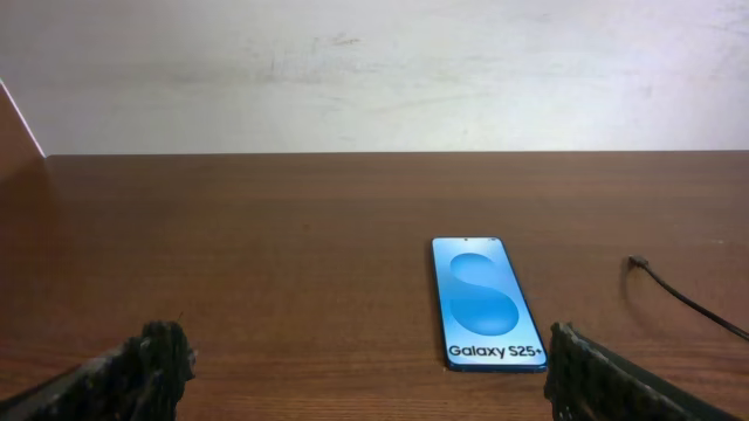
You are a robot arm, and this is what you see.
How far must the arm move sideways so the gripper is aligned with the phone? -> right by 9.1 cm
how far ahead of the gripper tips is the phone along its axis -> approx. 15.7 cm
